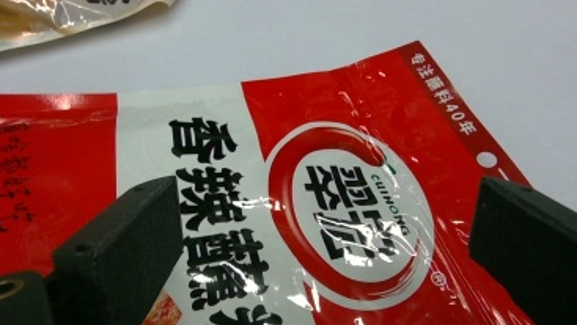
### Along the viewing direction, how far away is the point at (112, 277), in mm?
Around 63 mm

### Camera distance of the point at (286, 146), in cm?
Around 15.3 cm

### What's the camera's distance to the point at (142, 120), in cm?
Around 14.6 cm

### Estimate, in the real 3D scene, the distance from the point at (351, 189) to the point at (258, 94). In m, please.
Around 0.067 m

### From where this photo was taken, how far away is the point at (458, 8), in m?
Around 0.247 m

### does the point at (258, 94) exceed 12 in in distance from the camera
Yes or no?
No

